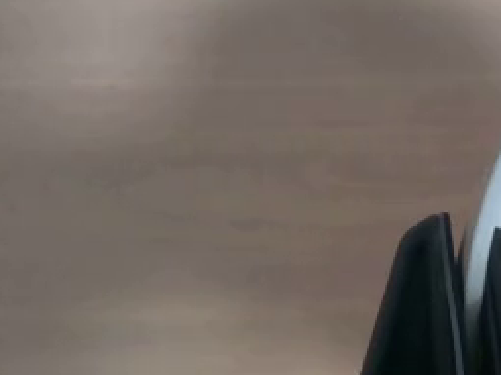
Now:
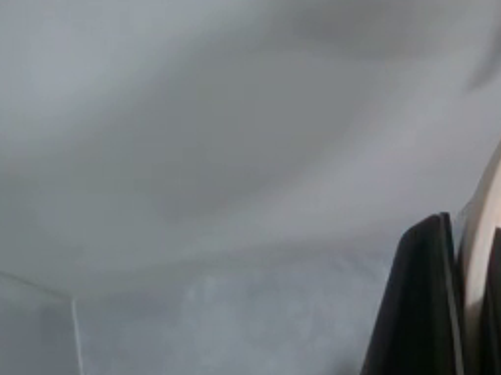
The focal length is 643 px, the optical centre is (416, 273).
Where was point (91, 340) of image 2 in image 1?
out of view
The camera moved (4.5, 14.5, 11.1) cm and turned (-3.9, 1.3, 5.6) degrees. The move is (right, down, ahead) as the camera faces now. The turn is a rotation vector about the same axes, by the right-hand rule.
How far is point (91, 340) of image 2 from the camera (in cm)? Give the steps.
Match in image 1: out of view, so can't triangulate
Depth by eye ≈ 73.6 cm
